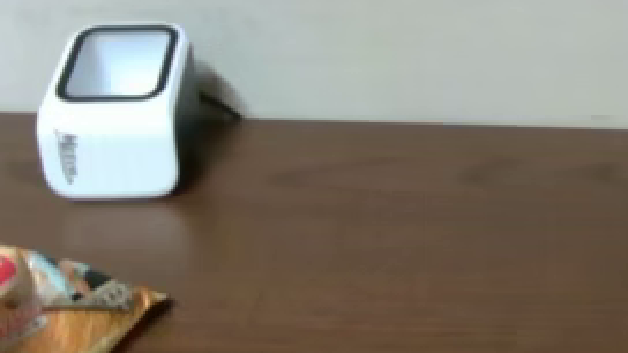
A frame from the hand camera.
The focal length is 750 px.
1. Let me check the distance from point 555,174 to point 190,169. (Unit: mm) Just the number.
261
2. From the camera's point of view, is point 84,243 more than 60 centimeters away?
Nope.
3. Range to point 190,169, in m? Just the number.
0.560
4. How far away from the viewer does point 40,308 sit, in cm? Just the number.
35.1
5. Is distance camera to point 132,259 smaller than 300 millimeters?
Nope.
